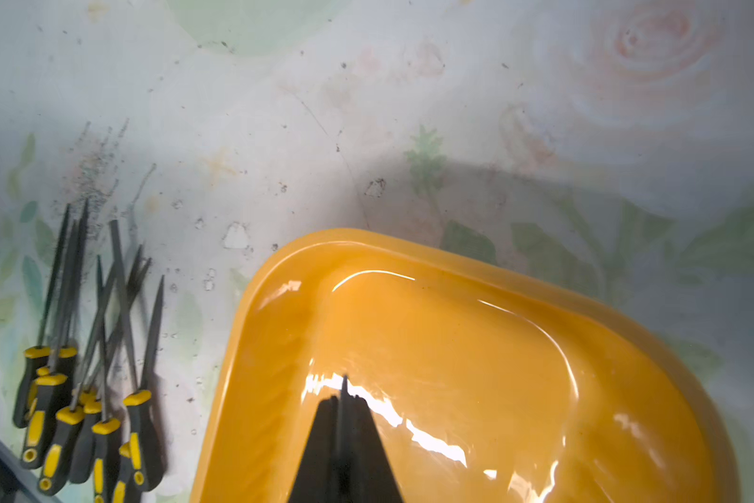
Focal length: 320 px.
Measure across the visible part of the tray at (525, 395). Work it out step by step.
True size ≈ 16.1 cm
Edges: (223, 365), (685, 368)
Size in the image = √((685 − 223)² + (368 − 365)²) = 462 px
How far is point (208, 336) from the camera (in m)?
0.22
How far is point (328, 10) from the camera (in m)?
0.20
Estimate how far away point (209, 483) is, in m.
0.14
